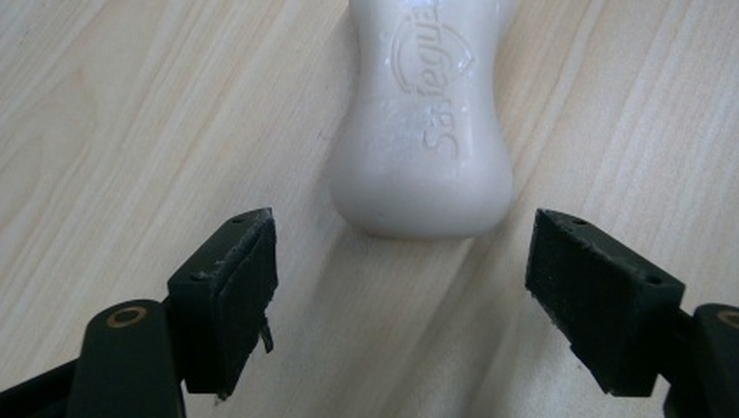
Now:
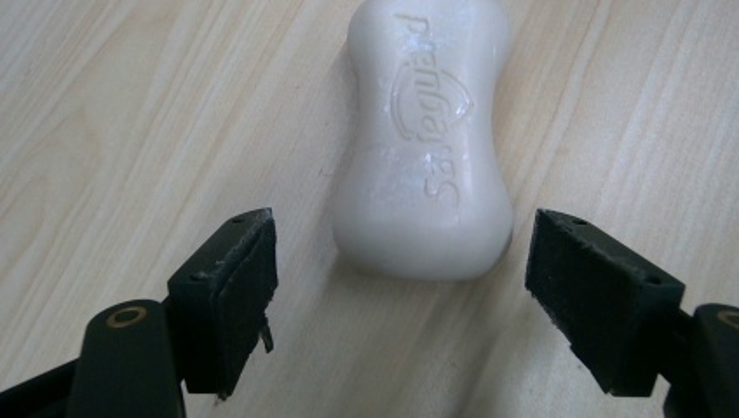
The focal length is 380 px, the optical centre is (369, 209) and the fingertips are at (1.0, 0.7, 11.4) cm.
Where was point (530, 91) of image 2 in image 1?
[533, 57]
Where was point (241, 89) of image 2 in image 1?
[241, 52]
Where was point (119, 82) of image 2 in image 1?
[118, 44]
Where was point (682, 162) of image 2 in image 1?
[684, 129]
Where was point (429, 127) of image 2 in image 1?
[430, 80]
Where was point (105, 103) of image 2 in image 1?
[104, 64]
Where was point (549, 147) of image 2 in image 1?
[551, 113]
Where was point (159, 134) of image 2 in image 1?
[158, 96]
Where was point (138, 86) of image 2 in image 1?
[138, 47]
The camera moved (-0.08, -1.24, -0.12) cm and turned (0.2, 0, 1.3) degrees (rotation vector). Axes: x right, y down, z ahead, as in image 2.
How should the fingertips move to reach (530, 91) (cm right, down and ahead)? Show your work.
Same point in image 1: (533, 57)
Lens distortion: small
Corrected for the turn = (533, 57) rotated by (-0.2, 0, -1.3) degrees = (529, 55)
Disparity in y = 55 - 91 = -36 px
Pixels from centre = 55 - 209 = -154 px
Depth = (focal length * move down - pixels from centre * move ahead) / disparity = (380 * (-1.24) - (-154) * (-0.12)) / (-36) = (-471.2 - 18.48) / (-36) = -489.68 / (-36) = 13.6 cm
Right of the camera = (x - centre x) * depth / focal length = (530 - 369) * 13.6 / 380 = 5.8 cm
Down from the camera = (y - centre y) * depth / focal length = (91 - 209) * 13.6 / 380 = -4.2 cm
From the fingertips = (right, down, depth) - fingertips = (5.8, -4.2, 13.6) - (1.0, 0.7, 11.4) = (4.8, -4.9, 2.2) cm
Is that point where the fingertips would close? no
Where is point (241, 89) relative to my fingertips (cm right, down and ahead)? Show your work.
Same point in image 1: (241, 52)
Lens distortion: small
Corrected for the turn = (241, 52) rotated by (-0.2, 0, -1.3) degrees = (238, 56)
Disparity in y = 56 - 89 = -33 px
Pixels from centre = 56 - 209 = -153 px
Depth = (focal length * move down - pixels from centre * move ahead) / disparity = (380 * (-1.24) - (-153) * (-0.12)) / (-33) = (-471.2 - 18.36) / (-33) = -489.56 / (-33) = 14.8 cm
Right of the camera = (x - centre x) * depth / focal length = (241 - 369) * 14.8 / 380 = -5.0 cm
Down from the camera = (y - centre y) * depth / focal length = (89 - 209) * 14.8 / 380 = -4.7 cm
From the fingertips = (right, down, depth) - fingertips = (-5.0, -4.7, 14.8) - (1.0, 0.7, 11.4) = (-6.0, -5.4, 3.4) cm
Is that point where the fingertips would close? no
